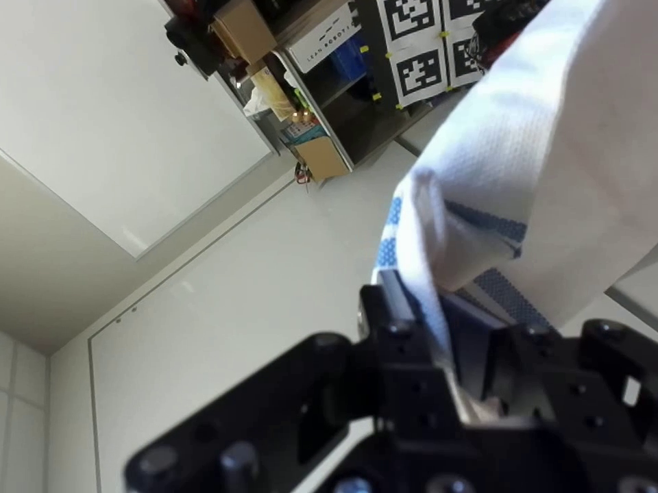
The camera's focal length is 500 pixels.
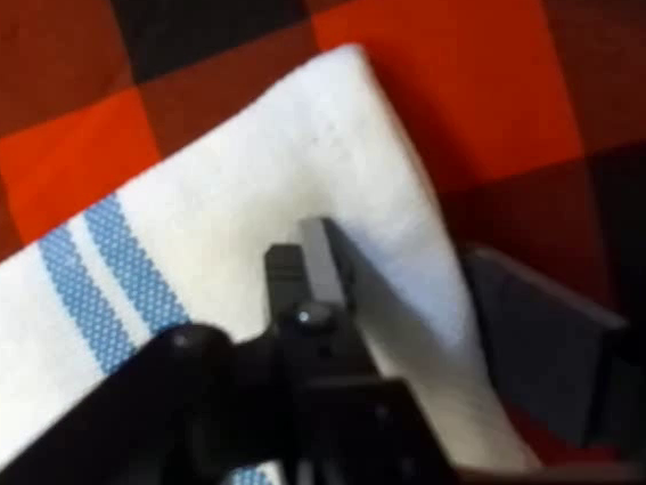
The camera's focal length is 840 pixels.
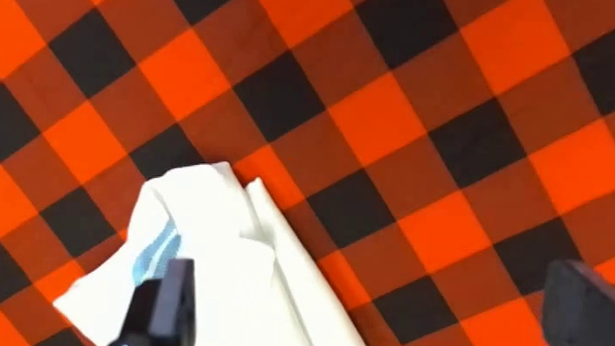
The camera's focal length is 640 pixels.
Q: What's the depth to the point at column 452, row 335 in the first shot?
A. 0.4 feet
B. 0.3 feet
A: A
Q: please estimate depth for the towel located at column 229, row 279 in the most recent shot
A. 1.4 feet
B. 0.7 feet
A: A
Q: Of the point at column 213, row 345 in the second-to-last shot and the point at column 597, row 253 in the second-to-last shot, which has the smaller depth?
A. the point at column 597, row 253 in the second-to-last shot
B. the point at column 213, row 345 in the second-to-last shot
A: B
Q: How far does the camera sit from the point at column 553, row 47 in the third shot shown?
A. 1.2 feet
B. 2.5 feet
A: A
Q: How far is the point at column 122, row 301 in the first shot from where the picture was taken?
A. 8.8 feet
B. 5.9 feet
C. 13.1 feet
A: A
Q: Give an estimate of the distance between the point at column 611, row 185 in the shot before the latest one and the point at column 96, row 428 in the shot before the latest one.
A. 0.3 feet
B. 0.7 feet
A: A
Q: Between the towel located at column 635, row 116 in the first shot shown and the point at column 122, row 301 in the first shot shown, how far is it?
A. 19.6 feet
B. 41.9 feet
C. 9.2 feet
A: C
